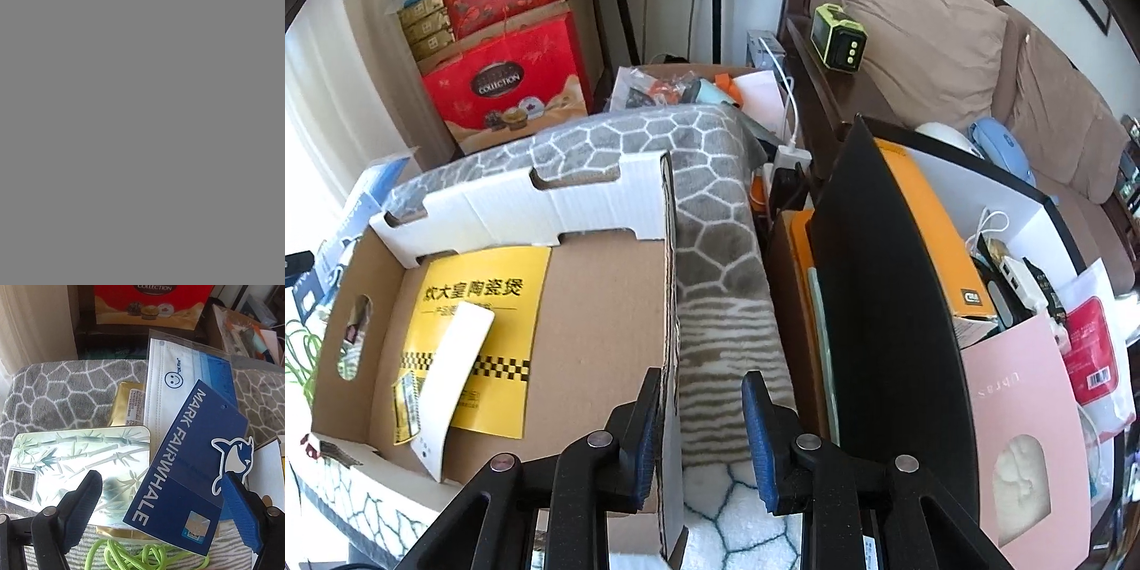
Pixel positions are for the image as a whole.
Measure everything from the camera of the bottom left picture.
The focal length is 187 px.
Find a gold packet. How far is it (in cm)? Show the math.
Pixel: (126, 403)
Opposite edges: (113, 403), (143, 404)
Size in pixels = √((143 - 113)² + (404 - 403)²) = 30 px
Actual size ≈ 2.7 cm
Distance = focal length × actual size / size in pixels = 187 × 2.7 / 30 = 16.8 cm
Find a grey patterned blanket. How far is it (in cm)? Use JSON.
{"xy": [57, 392], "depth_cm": 19.9}
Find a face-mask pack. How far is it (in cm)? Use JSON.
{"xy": [180, 380], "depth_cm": 17.1}
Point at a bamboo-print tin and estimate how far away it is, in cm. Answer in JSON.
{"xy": [78, 465], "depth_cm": 13.3}
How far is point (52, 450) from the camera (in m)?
0.14
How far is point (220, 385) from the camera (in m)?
0.18
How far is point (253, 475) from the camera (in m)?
0.19
